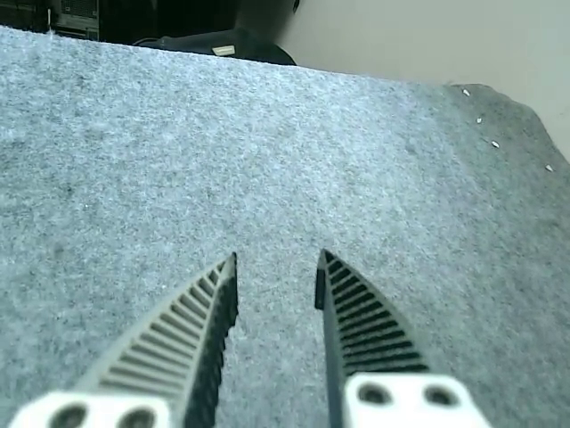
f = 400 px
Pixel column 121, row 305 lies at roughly eight inches from the camera.
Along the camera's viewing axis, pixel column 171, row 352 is four inches out.
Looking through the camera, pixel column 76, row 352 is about seven inches away.
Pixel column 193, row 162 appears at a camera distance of ten inches.
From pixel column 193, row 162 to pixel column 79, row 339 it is five inches.
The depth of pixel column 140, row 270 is eight inches.
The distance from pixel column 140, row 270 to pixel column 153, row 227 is one inch.
